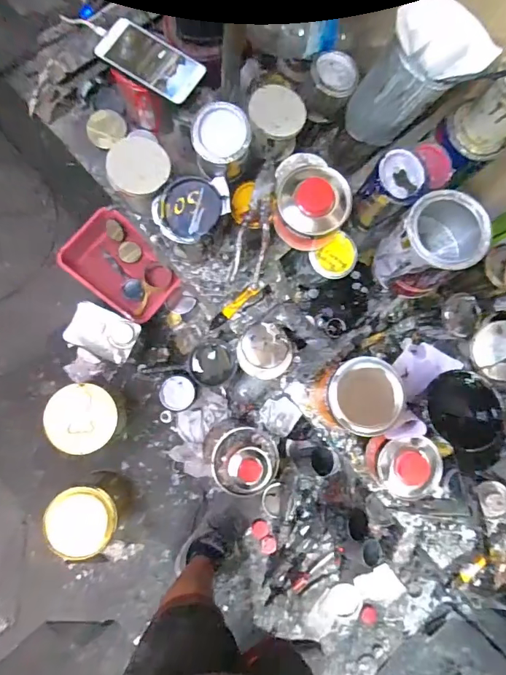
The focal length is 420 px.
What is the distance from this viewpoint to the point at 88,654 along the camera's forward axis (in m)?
1.116

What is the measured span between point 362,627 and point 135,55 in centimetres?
150.0

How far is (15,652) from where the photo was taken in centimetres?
107.7

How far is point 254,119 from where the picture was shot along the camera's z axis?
0.594m

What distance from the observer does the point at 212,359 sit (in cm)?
122.2

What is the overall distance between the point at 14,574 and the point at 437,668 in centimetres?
123.2

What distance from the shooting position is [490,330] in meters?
0.655

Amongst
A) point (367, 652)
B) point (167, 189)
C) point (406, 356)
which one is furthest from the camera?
point (367, 652)

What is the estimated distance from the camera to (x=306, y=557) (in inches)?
48.10

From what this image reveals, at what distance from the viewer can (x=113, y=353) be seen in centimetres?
102.8

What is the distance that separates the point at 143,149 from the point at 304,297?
345mm

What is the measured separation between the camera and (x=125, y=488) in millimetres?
1199

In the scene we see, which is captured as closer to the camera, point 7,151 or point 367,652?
point 367,652

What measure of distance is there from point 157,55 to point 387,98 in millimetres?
345

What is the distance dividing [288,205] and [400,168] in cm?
15.7

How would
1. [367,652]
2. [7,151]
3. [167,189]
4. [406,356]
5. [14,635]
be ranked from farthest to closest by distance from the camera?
[7,151]
[367,652]
[14,635]
[406,356]
[167,189]

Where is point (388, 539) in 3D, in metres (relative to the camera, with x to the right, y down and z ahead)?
(0.385, 0.573, 1.194)

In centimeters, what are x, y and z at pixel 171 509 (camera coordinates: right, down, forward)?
(-23.3, 49.4, 120.9)

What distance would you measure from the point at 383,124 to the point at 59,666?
1437 mm

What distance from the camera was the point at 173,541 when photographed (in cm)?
121.0

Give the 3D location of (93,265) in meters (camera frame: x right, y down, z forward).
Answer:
(-0.472, -0.213, 1.251)

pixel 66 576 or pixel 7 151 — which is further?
pixel 7 151

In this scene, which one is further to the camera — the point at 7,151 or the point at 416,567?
the point at 7,151
